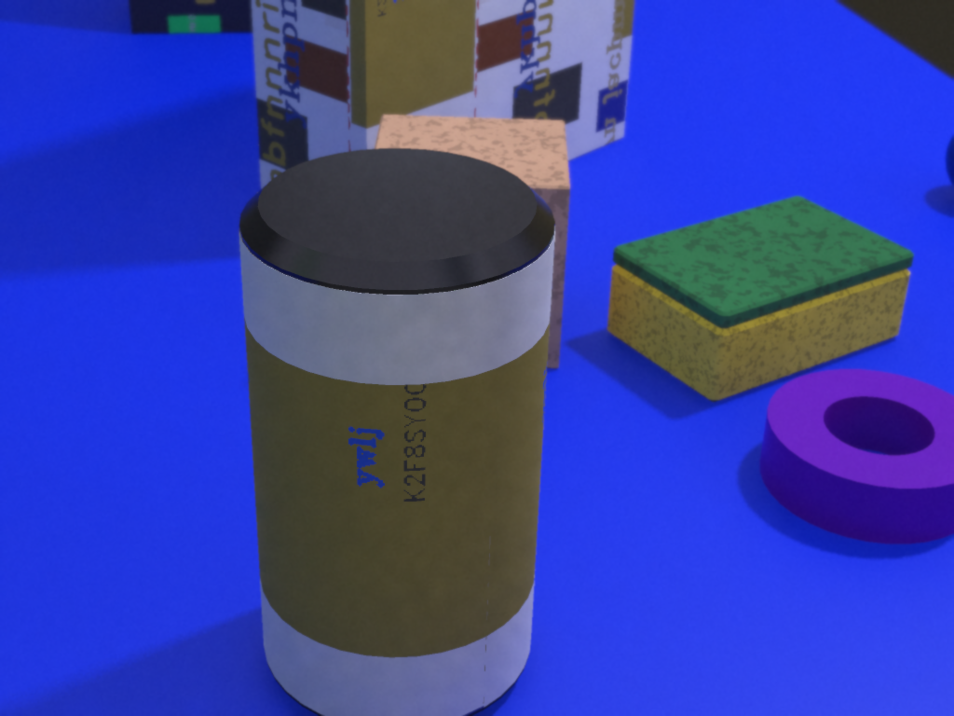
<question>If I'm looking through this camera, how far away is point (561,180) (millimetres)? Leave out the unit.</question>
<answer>456</answer>
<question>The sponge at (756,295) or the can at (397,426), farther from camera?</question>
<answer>sponge</answer>
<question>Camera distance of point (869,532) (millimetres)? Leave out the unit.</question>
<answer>405</answer>
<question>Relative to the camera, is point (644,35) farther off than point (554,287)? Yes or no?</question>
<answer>yes</answer>
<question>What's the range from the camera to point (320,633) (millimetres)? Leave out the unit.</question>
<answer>323</answer>
